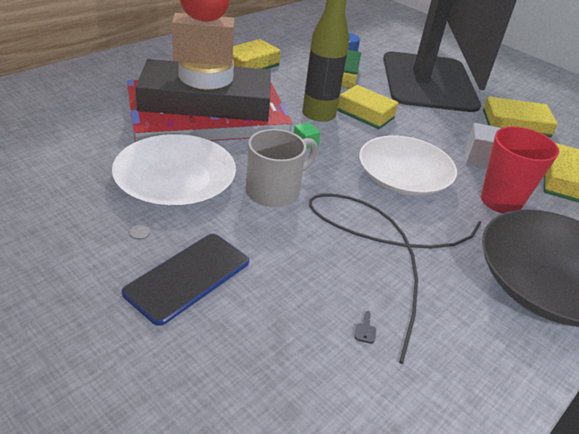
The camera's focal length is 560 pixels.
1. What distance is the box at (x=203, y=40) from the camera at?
32.6 inches
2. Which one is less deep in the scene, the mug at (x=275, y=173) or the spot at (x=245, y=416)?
the spot at (x=245, y=416)
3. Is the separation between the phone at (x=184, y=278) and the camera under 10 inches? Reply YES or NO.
NO
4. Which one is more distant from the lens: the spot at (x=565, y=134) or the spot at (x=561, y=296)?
the spot at (x=565, y=134)
